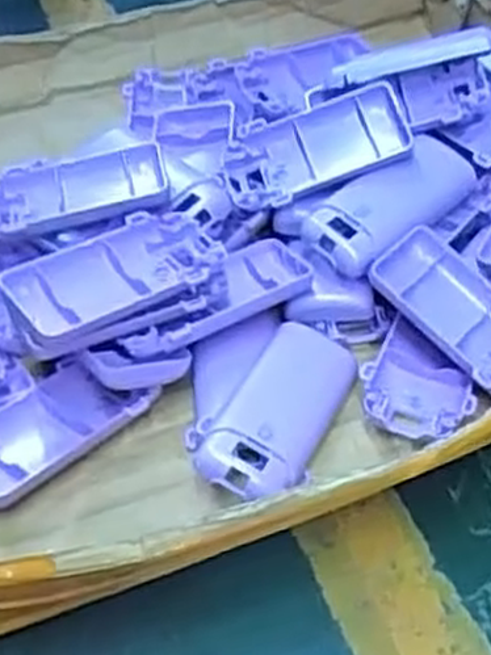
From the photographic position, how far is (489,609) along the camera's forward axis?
374mm

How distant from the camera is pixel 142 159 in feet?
1.63

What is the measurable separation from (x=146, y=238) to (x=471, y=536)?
20.1 centimetres

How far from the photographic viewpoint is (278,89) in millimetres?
554

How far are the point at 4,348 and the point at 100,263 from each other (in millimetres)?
60

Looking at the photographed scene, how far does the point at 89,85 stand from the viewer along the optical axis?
0.64 m

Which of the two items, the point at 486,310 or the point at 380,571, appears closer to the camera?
the point at 380,571

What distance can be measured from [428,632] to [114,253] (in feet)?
0.71

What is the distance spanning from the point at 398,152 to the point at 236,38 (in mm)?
238

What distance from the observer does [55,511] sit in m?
0.41

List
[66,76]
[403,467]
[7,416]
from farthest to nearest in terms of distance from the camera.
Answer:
1. [66,76]
2. [7,416]
3. [403,467]

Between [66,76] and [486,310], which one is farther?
[66,76]

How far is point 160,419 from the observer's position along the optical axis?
450mm

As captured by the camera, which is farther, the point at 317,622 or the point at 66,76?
the point at 66,76

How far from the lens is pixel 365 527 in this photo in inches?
15.92

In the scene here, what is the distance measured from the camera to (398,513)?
15.97 inches

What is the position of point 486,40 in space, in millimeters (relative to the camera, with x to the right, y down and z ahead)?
(127, -152, 495)

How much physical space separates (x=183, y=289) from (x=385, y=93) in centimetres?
15.2

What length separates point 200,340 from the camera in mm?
446

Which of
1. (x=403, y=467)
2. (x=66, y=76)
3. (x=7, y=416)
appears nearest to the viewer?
(x=403, y=467)

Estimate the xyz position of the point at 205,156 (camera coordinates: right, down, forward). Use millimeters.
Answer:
(-21, -93, 532)

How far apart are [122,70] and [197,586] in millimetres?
378

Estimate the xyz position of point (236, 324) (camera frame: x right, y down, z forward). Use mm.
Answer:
(-3, -1, 453)
